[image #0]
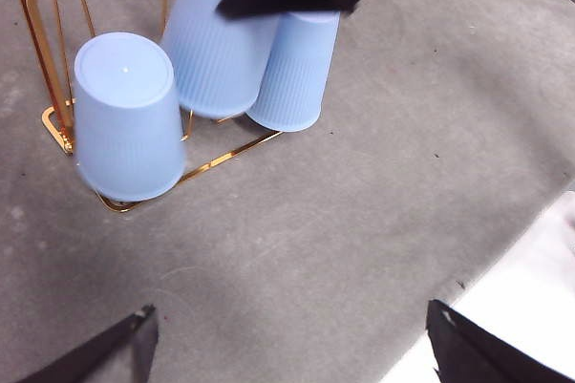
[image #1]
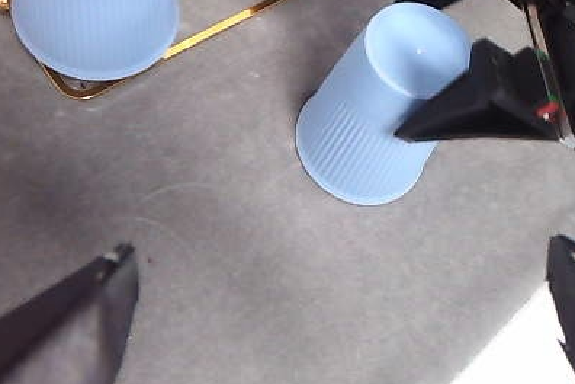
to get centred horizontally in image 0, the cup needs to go right.
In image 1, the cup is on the right.
